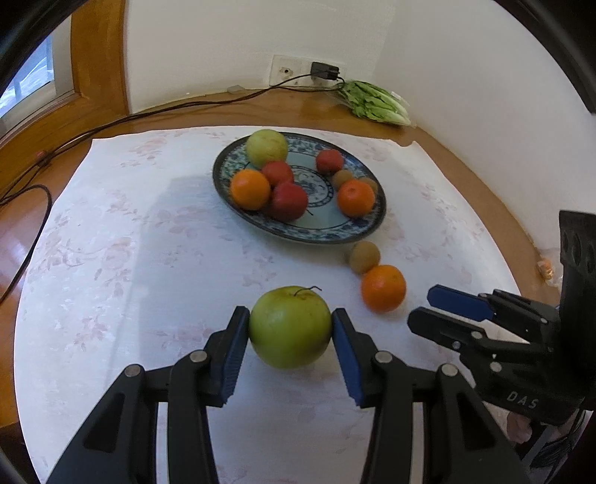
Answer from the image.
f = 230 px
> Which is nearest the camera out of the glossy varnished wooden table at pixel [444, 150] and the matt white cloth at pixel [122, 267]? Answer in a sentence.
From the camera's viewpoint, the closer of the glossy varnished wooden table at pixel [444, 150] and the matt white cloth at pixel [122, 267] is the matt white cloth.
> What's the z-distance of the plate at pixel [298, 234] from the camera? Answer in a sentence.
The depth of the plate at pixel [298, 234] is 18 cm.
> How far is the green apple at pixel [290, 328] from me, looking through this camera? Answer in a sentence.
The camera sees the green apple at pixel [290, 328] at a depth of 10 cm.
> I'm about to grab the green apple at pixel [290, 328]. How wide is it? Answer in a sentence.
The green apple at pixel [290, 328] has a width of 4 cm.
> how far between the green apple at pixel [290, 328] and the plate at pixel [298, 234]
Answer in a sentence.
The green apple at pixel [290, 328] and the plate at pixel [298, 234] sit about 9 cm from each other.
